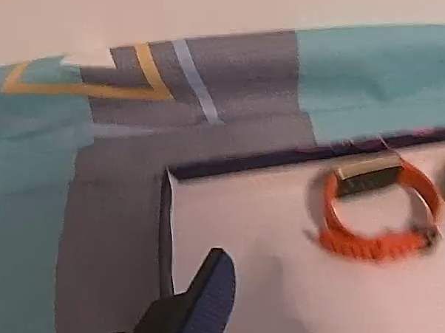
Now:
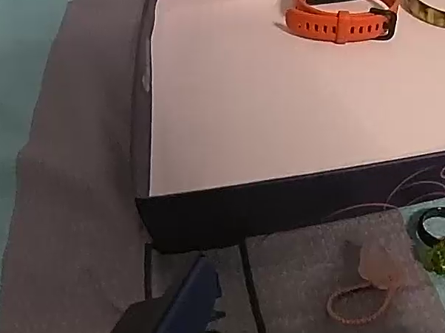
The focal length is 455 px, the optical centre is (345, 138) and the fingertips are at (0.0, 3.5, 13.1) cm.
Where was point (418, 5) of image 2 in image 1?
out of view
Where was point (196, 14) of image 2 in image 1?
[215, 211]
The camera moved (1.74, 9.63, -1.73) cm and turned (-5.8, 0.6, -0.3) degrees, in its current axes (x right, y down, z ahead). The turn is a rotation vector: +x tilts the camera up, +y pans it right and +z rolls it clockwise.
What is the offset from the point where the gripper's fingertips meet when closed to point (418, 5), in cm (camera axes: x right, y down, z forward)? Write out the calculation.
Match in image 1: out of view, so can't triangulate
Estimated depth ≈ 28.4 cm
Right of the camera ≈ 4.7 cm
Down from the camera ≈ -8.7 cm
Offset = (right, down, depth) − fingertips = (4.7, -8.7, 28.4) − (0.0, 3.5, 13.1) = (4.7, -12.2, 15.3) cm
Between the fingers? no
